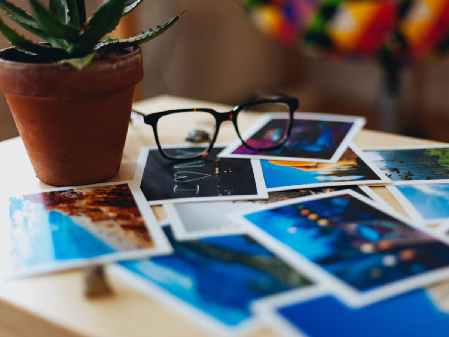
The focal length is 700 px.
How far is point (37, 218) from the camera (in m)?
0.502
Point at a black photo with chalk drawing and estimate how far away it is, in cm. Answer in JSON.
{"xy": [199, 178], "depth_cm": 56.7}
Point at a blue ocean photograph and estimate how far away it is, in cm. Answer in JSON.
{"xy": [219, 274], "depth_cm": 43.4}
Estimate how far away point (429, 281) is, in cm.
42.5
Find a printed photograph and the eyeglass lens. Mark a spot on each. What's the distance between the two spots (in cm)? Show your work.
Printed photograph: pixel (217, 213), depth: about 50.6 cm
Eyeglass lens: pixel (186, 133), depth: about 69.4 cm
Offset in the image plane: about 7.5 cm
Depth offset = 69.4 - 50.6 = 18.8 cm
Straight-line distance = sqrt(offset in the image plane^2 + depth offset^2) = sqrt(7.5^2 + 18.8^2) = 20.2 cm
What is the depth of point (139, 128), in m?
0.706
